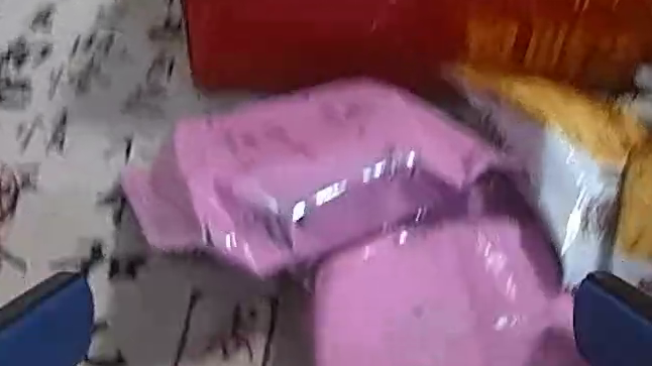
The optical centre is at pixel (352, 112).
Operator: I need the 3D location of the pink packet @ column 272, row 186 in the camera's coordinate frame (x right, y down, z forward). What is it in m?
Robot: (-0.014, 0.021, 0.169)
